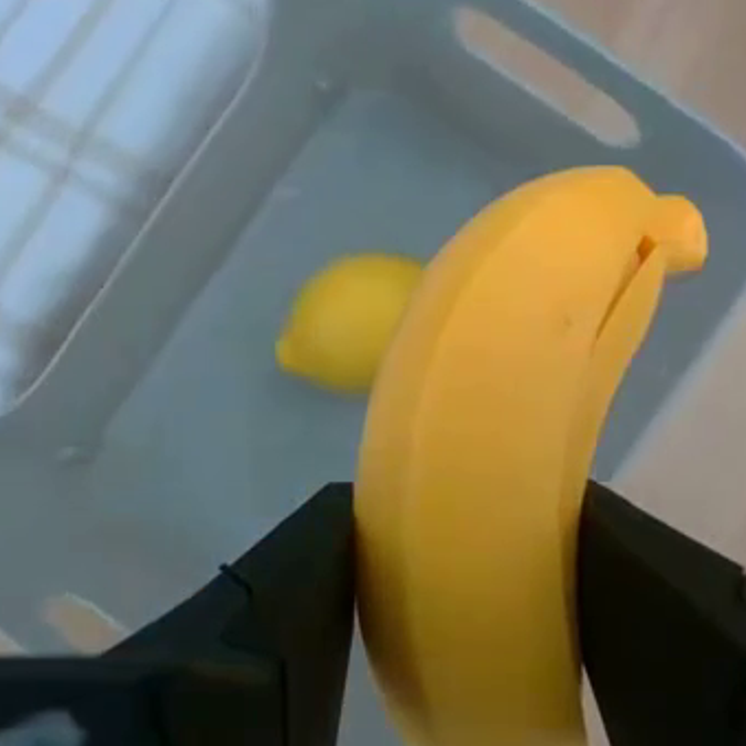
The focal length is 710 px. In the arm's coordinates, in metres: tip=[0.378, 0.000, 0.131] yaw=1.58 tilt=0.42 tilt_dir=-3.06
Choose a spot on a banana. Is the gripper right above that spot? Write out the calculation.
Banana: pixel (524, 326)
Where the gripper would land: (456, 507)
Error right in the picture: about 0.006 m
Error up in the picture: about 0.024 m
Picture right, in the arm's axes = (cos(yaw), sin(yaw)) = (cos(1.58), sin(1.58)) = (-0.009, 1.000)
Picture up, in the arm's axes = (-sin(yaw), cos(yaw)) = (-1.000, -0.009)
Move = error right * picture right + error up * picture up = 0.006 * (-0.009, 1.000) + 0.024 * (-1.000, -0.009) = (-0.024, 0.006) m
New position = tip + move = (0.378, 0.000) + (-0.024, 0.006) = (0.354, 0.006) m
Length of the move = sqrt((-0.024)^2 + 0.006^2) = 0.025 m
Lined up (within 0.02 m)? 0.025 >= 0.02, so no
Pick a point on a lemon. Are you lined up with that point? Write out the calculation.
Lemon: pixel (353, 298)
Where the gripper would land: (456, 507)
Error right in the picture: about -0.024 m
Error up in the picture: about 0.048 m
Picture right, in the arm's axes = (cos(yaw), sin(yaw)) = (cos(1.58), sin(1.58)) = (-0.009, 1.000)
Picture up, in the arm's axes = (-sin(yaw), cos(yaw)) = (-1.000, -0.009)
Move = error right * picture right + error up * picture up = -0.024 * (-0.009, 1.000) + 0.048 * (-1.000, -0.009) = (-0.048, -0.024) m
New position = tip + move = (0.378, 0.000) + (-0.048, -0.024) = (0.330, -0.024) m
Length of the move = sqrt((-0.048)^2 + (-0.024)^2) = 0.054 m
Lined up (within 0.02 m)? 0.054 >= 0.02, so no
